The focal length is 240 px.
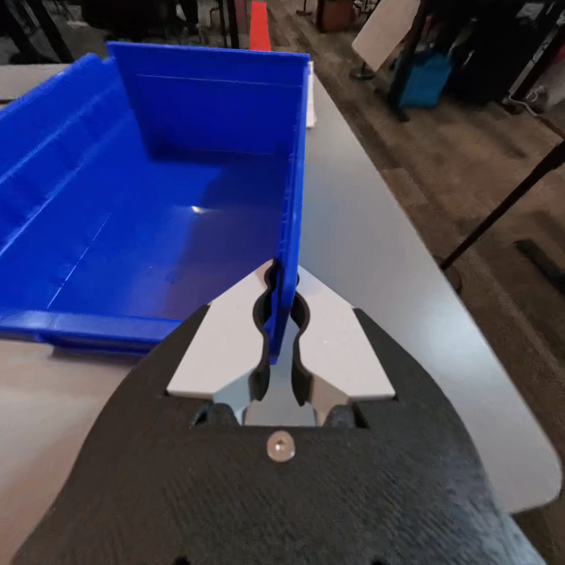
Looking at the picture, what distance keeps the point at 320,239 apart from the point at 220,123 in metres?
0.195

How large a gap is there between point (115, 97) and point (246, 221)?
0.189 m

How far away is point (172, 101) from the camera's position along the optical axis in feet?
0.900

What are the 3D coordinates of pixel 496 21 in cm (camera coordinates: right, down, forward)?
(161.3, -196.3, 178.4)

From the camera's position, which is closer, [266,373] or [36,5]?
[266,373]

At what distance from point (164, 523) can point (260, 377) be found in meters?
0.036

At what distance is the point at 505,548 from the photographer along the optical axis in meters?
0.039

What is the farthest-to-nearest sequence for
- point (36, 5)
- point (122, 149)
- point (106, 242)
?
point (36, 5)
point (122, 149)
point (106, 242)

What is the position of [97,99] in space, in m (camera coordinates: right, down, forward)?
(-0.180, -0.177, 0.230)

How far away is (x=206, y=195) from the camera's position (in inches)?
10.84

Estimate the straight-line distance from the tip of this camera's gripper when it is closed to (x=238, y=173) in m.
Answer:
0.197

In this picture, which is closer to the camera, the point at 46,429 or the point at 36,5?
the point at 46,429

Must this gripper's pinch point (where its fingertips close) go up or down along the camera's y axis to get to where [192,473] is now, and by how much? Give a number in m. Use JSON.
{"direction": "down", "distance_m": 0.051}

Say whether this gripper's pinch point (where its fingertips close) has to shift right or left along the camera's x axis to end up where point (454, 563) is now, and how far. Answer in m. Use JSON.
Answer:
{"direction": "right", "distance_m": 0.027}

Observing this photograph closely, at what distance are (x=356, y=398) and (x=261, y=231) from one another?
8.19 inches

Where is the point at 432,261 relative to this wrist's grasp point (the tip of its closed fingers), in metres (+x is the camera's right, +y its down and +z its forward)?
(0.147, -0.006, 0.080)

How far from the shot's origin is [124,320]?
0.138 m

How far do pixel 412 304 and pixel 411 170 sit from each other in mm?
1676

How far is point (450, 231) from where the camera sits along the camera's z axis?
4.107 ft

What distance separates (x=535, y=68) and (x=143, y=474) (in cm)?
335.1

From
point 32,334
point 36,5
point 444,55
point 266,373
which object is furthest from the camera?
point 444,55

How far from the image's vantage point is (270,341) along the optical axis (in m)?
0.134

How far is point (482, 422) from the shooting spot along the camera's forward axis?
161mm

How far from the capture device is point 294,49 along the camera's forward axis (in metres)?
2.740

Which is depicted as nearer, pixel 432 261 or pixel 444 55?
pixel 432 261

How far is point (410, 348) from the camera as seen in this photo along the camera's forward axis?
0.187 metres

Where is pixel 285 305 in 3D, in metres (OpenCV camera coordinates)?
(0.002, 0.011, 0.109)
